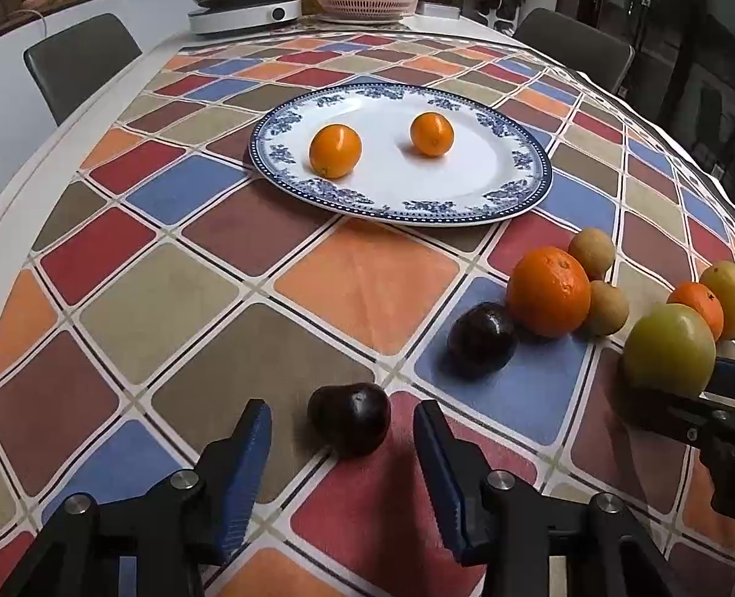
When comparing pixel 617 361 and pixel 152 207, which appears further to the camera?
pixel 152 207

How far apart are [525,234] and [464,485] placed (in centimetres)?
16.9

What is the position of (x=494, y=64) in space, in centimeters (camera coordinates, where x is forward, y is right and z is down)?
(48.0, 20.2, -36.2)

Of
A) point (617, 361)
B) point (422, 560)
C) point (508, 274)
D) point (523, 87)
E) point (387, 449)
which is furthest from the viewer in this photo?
point (523, 87)

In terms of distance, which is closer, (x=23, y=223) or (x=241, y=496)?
(x=241, y=496)

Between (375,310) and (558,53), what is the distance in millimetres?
861

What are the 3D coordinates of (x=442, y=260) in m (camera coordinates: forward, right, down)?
(0.188, 0.038, -0.019)

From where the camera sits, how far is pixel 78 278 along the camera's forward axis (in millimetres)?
169

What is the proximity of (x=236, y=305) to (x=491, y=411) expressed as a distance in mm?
118

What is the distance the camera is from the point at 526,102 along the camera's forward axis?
1.217 ft

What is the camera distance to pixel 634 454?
0.406ft

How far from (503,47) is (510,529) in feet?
2.70

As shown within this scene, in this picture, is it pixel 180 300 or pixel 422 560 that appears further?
pixel 180 300

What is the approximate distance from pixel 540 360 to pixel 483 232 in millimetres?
83

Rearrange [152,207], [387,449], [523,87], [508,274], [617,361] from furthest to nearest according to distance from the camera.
[523,87] → [152,207] → [508,274] → [617,361] → [387,449]

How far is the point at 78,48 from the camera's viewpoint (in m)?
0.51

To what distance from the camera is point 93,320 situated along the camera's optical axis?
0.15 metres

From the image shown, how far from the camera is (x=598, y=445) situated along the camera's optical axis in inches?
5.01

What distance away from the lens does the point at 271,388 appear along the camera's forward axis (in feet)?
0.46

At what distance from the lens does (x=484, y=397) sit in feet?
0.46

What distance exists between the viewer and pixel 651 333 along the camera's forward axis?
0.419ft

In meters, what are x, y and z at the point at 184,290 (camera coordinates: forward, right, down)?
(0.168, -0.088, -0.004)

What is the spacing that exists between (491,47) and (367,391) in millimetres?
742
